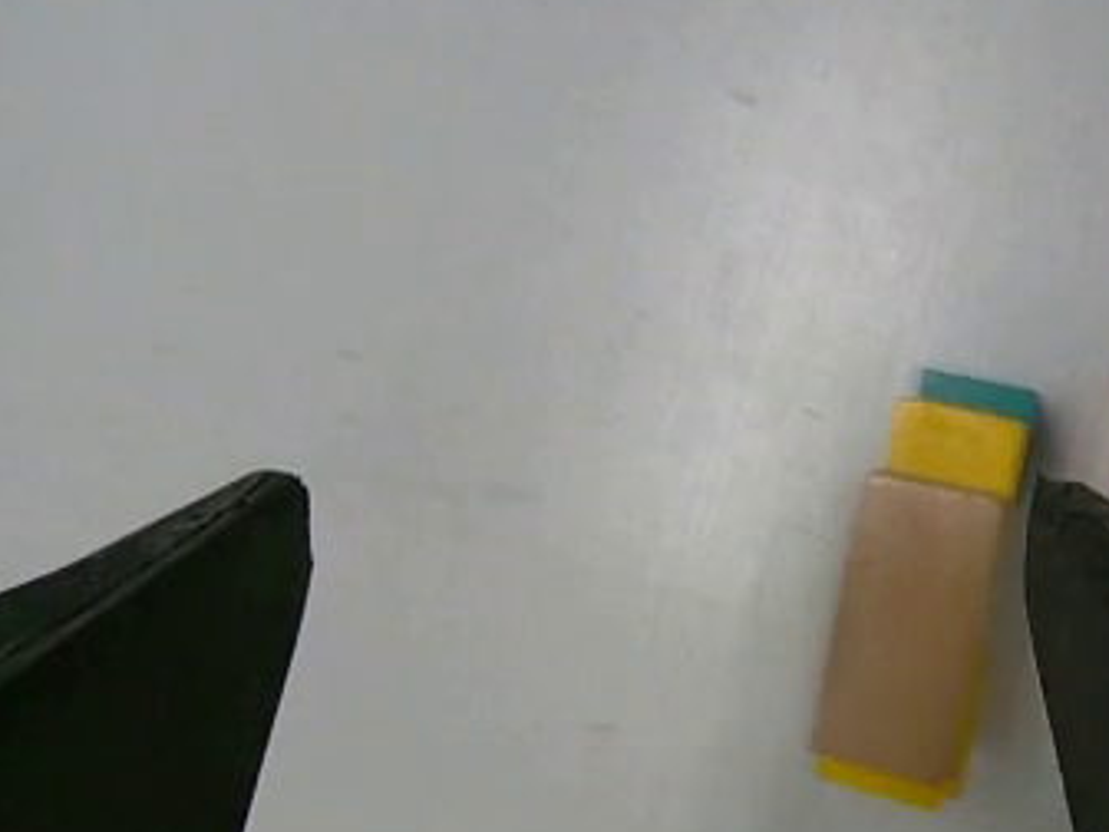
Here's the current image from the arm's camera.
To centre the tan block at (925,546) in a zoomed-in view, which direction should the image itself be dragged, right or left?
Left.
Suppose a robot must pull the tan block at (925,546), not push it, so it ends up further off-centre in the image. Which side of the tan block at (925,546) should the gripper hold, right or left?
Right.
